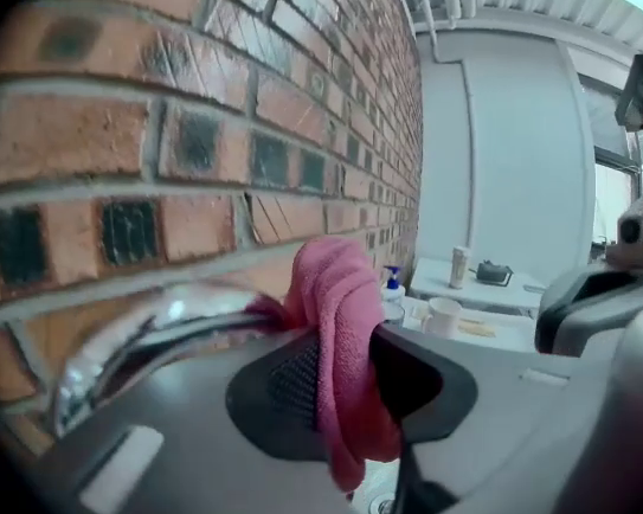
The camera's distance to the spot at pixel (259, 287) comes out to 185 mm.
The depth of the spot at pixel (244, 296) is 96 mm.
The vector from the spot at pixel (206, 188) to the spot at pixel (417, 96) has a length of 1308 mm.
